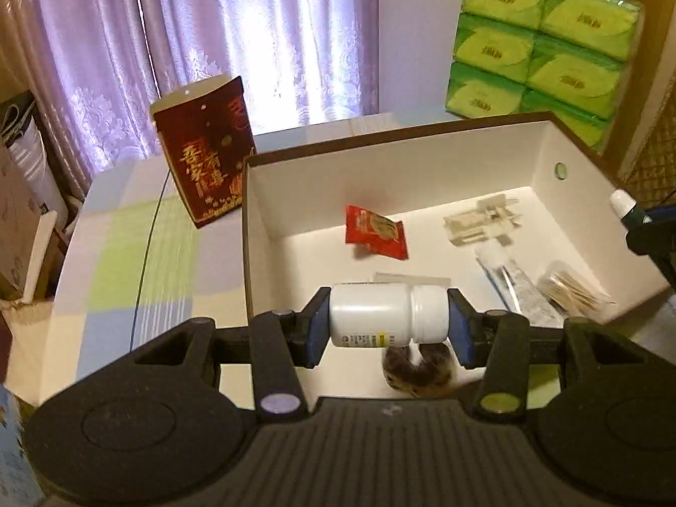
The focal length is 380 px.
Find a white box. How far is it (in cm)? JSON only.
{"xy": [417, 175], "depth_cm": 40.6}
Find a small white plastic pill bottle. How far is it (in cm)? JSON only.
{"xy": [369, 315], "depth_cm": 13.1}
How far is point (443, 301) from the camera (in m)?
0.134
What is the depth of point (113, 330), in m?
0.304
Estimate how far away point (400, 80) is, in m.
1.200
